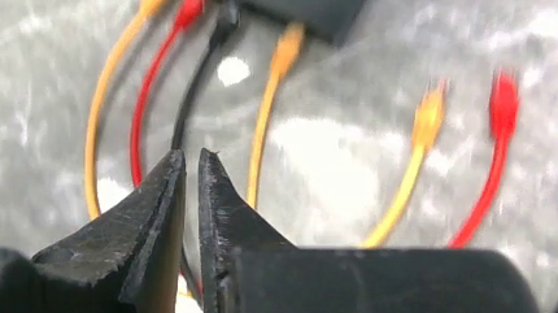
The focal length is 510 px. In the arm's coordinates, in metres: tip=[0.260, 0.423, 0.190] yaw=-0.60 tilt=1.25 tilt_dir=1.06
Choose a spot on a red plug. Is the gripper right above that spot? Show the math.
Red plug: at (505, 90)
Where the gripper would land: (277, 233)
Gap right in the image ≈ 0.135 m
Gap up in the image ≈ 0.075 m
Image right, in the arm's axes = (cos(yaw), sin(yaw)) = (cos(-0.60), sin(-0.60)) = (0.825, -0.565)
Image up, in the arm's axes = (-sin(yaw), cos(yaw)) = (0.565, 0.825)
Move = gap right × image right + gap up × image up = 0.135 × (0.825, -0.565) + 0.075 × (0.565, 0.825) = (0.154, -0.014) m
Target = tip + move = (0.260, 0.423) + (0.154, -0.014) = (0.414, 0.409) m
Length of the move = √(0.154² + (-0.014)²) = 0.155 m
Lined up (within 0.02 m)? 0.155 ≥ 0.02, so no
